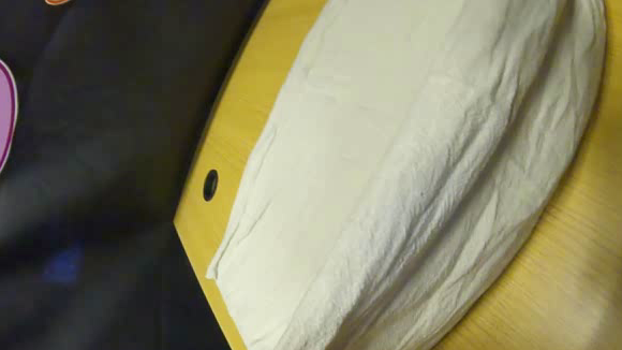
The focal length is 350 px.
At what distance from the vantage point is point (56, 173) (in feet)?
1.38

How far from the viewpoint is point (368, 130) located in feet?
0.89

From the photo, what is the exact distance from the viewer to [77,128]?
1.401 feet

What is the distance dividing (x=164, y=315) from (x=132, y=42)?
55.4 cm

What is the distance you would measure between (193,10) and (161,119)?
0.711ft

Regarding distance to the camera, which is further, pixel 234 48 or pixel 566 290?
pixel 234 48

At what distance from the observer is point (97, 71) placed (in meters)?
0.42

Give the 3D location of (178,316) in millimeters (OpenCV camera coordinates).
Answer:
(-256, 301, 570)

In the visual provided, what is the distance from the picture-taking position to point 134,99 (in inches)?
18.69

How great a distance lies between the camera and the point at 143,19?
0.43 metres

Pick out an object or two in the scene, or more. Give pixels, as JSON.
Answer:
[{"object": "cream crinkled-cloth trousers", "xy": [414, 172]}]

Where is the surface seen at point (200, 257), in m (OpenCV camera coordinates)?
(-0.171, 0.139, 0.491)

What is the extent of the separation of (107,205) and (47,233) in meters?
0.12

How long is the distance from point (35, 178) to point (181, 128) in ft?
0.85

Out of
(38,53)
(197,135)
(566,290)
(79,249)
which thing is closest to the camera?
(566,290)

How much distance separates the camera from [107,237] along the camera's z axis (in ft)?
1.63

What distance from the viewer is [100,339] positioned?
46.0 centimetres

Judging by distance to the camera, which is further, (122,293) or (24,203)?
(122,293)
